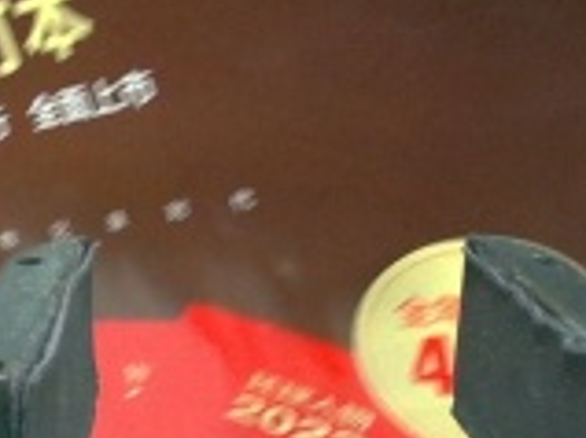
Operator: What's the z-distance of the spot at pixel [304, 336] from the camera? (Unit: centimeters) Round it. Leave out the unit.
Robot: 16
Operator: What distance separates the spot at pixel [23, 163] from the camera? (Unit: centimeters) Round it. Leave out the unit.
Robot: 16
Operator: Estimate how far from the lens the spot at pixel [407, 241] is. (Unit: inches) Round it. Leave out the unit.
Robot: 6
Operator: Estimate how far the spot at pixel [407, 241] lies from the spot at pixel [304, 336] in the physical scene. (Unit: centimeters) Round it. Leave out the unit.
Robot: 3
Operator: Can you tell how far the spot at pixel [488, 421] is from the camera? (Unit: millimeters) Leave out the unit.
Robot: 97
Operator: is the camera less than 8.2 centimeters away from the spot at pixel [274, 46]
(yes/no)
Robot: No
